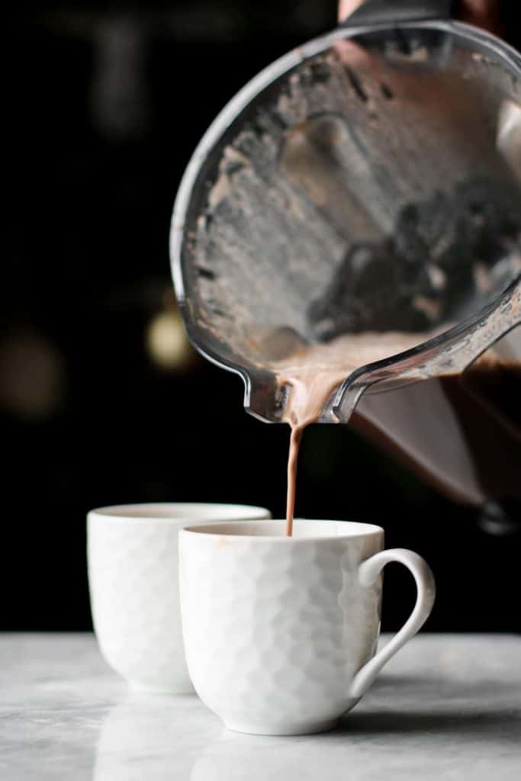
| the white ceramic mug near (287, 618) z-depth (cm) | 68.0 |
| camera range to the mug handle near (411, 622) (cm) | 68.7 |
| camera depth of pixel (402, 364) (cm) | 68.9 |
| distance camera to the mug rim near (281, 525) (cm) | 76.0 |
| pixel (191, 313) distance to camera (cm) | 79.9 |
| pixel (274, 310) distance from viewpoint (cm) | 85.5 |
| the white ceramic mug near (287, 618) to the mug rim near (281, 525) straight line (cm) | 8.6 |
